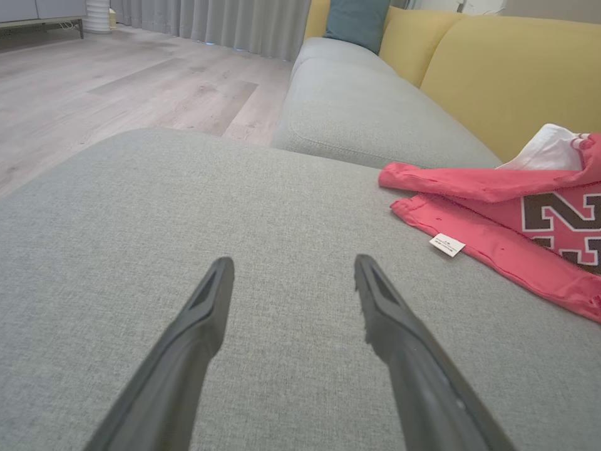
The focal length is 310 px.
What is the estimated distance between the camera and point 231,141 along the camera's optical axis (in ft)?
1.472

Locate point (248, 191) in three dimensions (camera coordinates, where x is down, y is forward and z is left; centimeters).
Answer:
(-3.6, 32.4, 5.5)

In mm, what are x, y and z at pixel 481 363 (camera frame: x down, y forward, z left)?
(96, 207, -125)

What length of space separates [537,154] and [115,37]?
132.76 inches

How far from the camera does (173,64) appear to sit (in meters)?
2.246

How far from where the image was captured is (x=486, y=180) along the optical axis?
33.2 cm

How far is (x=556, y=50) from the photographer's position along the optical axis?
0.736 m

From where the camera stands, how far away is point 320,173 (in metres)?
0.405

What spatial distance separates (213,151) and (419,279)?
29.1 centimetres

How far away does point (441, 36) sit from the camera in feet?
4.736

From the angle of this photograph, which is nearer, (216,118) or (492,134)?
(492,134)

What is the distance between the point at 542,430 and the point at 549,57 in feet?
2.974

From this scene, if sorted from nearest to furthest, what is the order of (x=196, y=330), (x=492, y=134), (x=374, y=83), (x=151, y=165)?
1. (x=196, y=330)
2. (x=151, y=165)
3. (x=492, y=134)
4. (x=374, y=83)

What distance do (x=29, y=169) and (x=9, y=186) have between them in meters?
0.103

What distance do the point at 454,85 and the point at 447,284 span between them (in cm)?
117.8

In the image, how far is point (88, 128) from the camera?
117.5 centimetres

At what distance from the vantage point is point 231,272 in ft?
0.329

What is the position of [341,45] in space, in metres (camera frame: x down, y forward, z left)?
(-1.240, 2.145, -0.281)

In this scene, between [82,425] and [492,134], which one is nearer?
[82,425]

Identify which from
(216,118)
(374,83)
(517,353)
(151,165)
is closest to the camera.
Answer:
(517,353)

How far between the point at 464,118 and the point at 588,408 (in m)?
1.049

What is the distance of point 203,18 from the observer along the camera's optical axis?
321.7 centimetres

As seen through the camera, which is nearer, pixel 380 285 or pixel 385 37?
pixel 380 285
